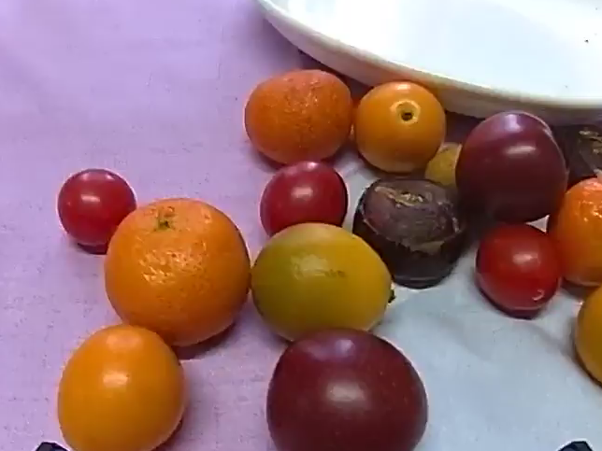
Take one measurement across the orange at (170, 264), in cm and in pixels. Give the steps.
Real size ≈ 4.4 cm
Edge pixels: (112, 237), (243, 300)
Size in the image = √((243 - 112)² + (300 - 237)²) = 145 px
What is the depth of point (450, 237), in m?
0.19
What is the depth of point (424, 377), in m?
0.18
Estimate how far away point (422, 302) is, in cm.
19.5
